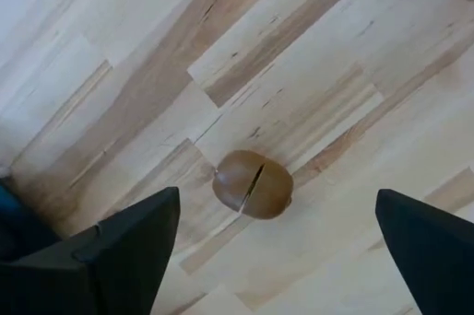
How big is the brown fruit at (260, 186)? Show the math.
Physical span ~ 6.4 cm
Edge pixels: (217, 171), (290, 198)
Apparent span = sqrt((290 - 217)**2 + (198 - 171)**2) = 78 px
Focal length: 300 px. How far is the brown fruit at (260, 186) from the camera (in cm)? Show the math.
Depth = focal length * physical span / apparent span = 300 * 6.4 / 78 = 24.6 cm
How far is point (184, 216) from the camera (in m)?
0.287
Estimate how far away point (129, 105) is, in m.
0.269
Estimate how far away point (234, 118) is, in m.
0.266
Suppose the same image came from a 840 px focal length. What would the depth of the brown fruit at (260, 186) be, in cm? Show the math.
Depth = focal length * physical span / apparent span = 840 * 6.4 / 78 = 68.9 cm
